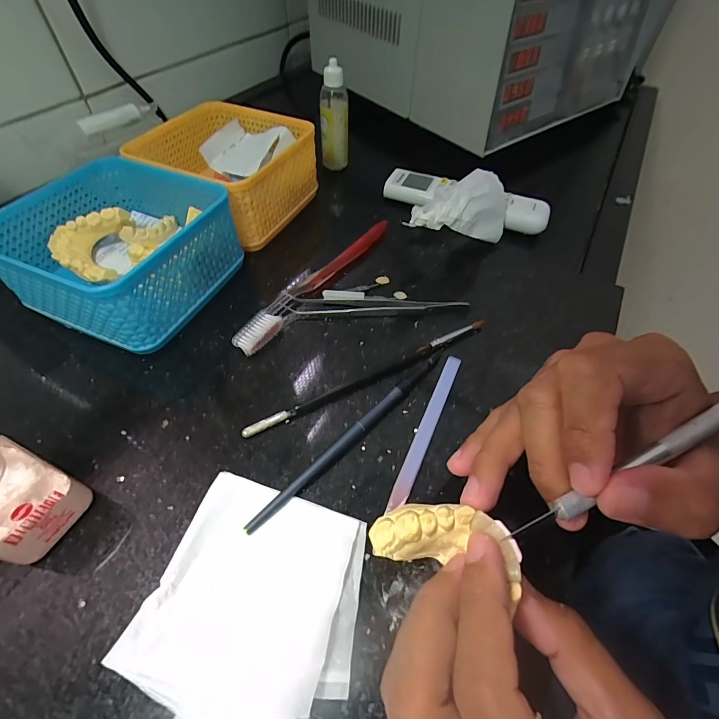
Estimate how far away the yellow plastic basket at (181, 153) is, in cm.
35.2
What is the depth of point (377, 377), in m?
0.249
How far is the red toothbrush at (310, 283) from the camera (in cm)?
30.5
